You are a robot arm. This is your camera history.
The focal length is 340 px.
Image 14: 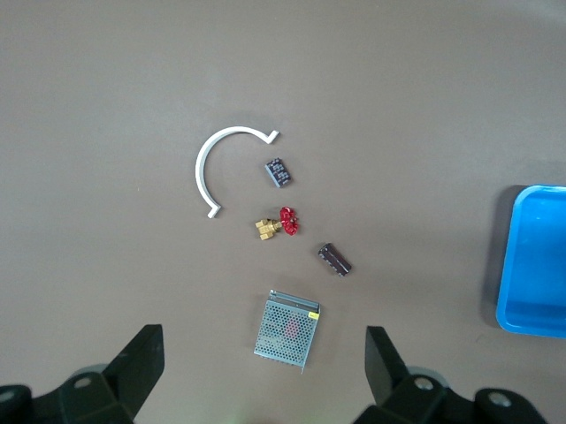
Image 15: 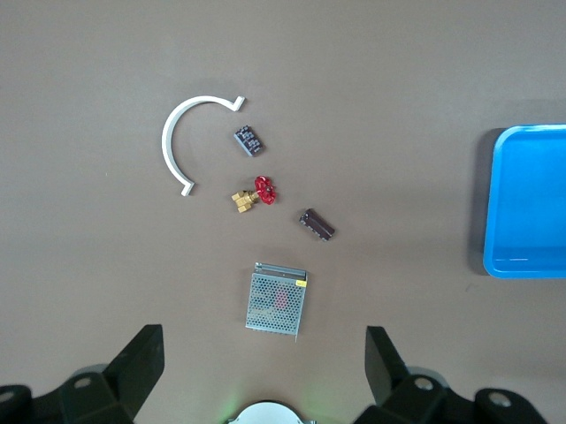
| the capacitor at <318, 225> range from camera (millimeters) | 607 |
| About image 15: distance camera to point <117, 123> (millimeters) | 610 |
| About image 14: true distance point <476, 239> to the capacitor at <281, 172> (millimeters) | 374 |
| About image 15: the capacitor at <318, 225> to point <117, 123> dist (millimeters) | 403 |
